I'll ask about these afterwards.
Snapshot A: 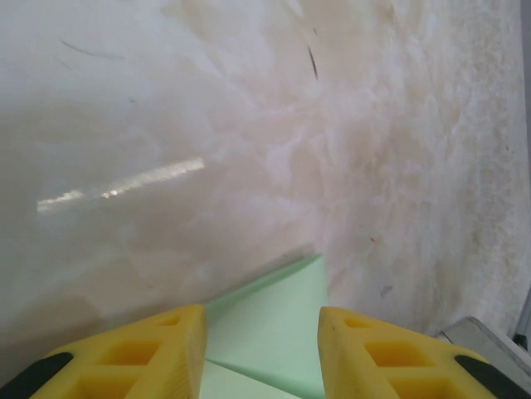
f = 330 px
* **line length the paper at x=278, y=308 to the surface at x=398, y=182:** 4.3 inches
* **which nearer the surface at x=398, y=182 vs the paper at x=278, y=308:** the paper at x=278, y=308
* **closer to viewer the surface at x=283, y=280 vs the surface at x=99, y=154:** the surface at x=99, y=154
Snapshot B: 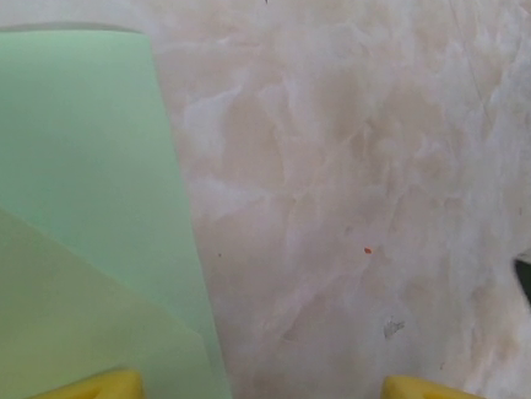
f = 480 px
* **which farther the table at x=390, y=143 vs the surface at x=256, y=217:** the table at x=390, y=143
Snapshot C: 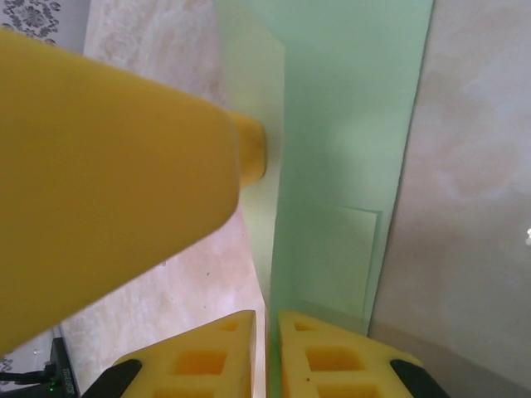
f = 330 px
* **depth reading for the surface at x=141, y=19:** 10.7 inches
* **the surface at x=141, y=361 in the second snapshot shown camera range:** 3.9 inches
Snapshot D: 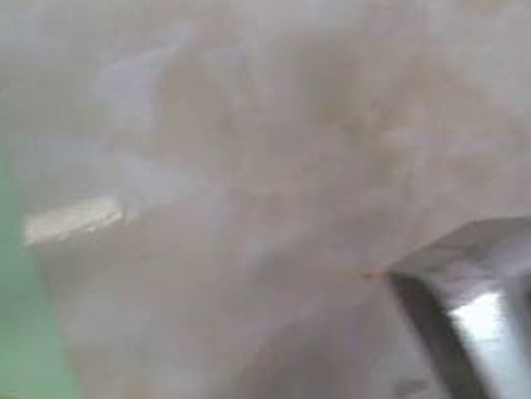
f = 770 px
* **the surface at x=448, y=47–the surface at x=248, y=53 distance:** 3.1 inches
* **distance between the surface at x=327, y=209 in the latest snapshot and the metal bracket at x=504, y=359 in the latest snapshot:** 3.1 inches
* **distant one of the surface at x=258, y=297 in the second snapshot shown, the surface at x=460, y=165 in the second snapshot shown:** the surface at x=460, y=165 in the second snapshot shown
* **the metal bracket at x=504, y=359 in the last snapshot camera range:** 4.3 inches
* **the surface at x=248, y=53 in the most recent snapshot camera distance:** 6.7 inches
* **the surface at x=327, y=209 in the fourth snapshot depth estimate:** 7.2 inches
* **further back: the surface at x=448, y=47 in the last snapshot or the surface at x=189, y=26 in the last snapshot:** the surface at x=448, y=47 in the last snapshot
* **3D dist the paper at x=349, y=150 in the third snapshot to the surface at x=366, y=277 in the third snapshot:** 1.4 inches
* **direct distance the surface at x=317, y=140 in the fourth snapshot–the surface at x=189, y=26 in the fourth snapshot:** 1.6 inches
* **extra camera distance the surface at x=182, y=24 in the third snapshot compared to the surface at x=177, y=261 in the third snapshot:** 1.1 inches
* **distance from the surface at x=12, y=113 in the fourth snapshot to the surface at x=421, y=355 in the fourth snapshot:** 4.7 inches
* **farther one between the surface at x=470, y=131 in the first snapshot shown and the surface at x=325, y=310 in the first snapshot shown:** the surface at x=470, y=131 in the first snapshot shown
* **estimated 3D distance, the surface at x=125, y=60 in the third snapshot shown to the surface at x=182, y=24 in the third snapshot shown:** 4.9 inches
